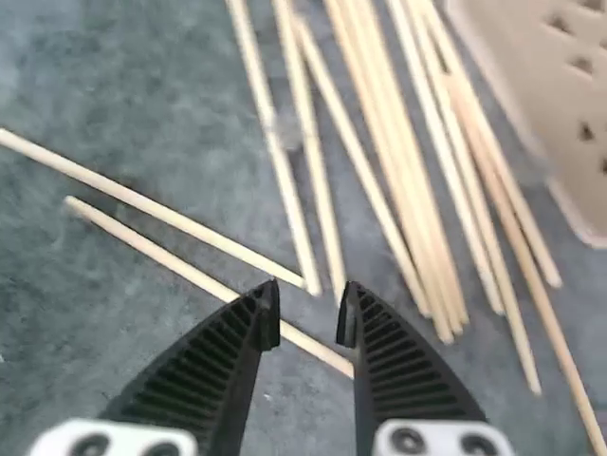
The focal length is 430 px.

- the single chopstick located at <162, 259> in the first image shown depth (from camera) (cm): 18.5
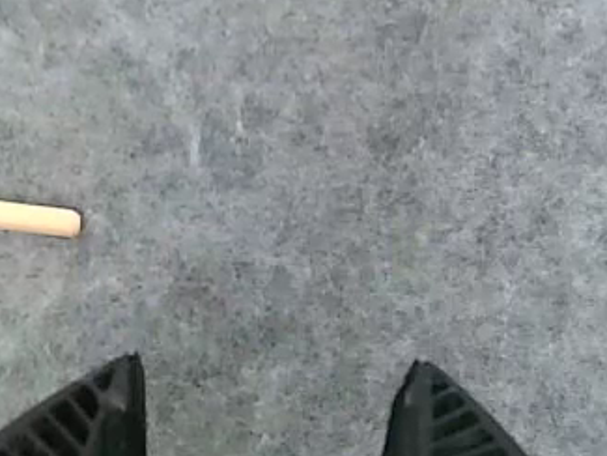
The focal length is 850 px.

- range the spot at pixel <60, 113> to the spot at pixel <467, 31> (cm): 9.2
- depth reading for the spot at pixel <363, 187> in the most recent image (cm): 18.0
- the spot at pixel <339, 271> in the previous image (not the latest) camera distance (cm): 18.9
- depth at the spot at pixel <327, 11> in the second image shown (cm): 18.9
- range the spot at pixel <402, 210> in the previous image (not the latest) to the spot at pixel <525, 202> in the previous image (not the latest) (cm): 5.7
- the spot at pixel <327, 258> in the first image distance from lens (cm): 19.1
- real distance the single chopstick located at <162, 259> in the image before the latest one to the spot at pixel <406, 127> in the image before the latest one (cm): 12.1
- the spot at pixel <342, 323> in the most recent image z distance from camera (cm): 17.1
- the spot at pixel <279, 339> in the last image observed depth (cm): 16.7
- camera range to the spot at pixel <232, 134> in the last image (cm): 17.6
